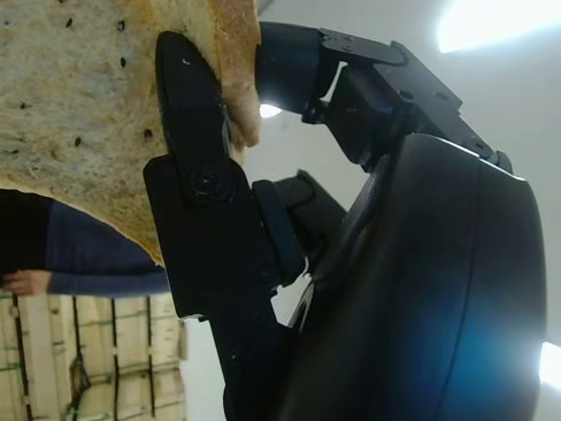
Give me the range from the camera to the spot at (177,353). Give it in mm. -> The spot at (177,353) sits about 3522 mm away.
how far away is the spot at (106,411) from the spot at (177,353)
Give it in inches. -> Around 28.9 in, point to point.
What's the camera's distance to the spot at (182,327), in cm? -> 350.7 cm from the camera.
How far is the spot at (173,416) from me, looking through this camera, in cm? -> The camera is 319.6 cm from the spot at (173,416).
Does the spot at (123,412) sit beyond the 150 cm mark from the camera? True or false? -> True
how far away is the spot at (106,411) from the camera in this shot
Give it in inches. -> The spot at (106,411) sits about 119.3 in away.
